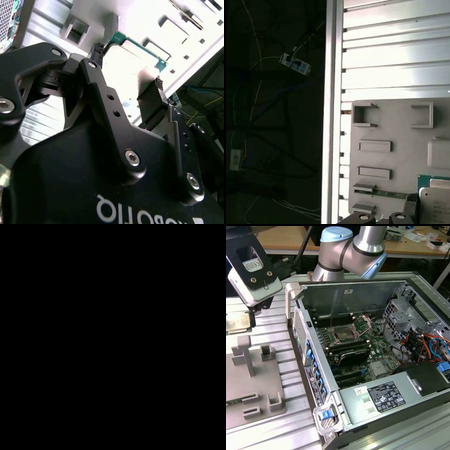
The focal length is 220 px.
Measured from the camera, the narrow green memory stick at pixel (383, 193) is 327 mm away.
The real-world distance between the narrow green memory stick at pixel (383, 193) and the spot at (271, 71) is approximately 1361 mm.
The estimated depth of the spot at (227, 142) from the camera is 1639 mm.
Between the spot at (345, 17) and the spot at (405, 196), the lens is nearest to the spot at (405, 196).
Along the camera's viewing axis, the spot at (331, 146) is 396 mm out.
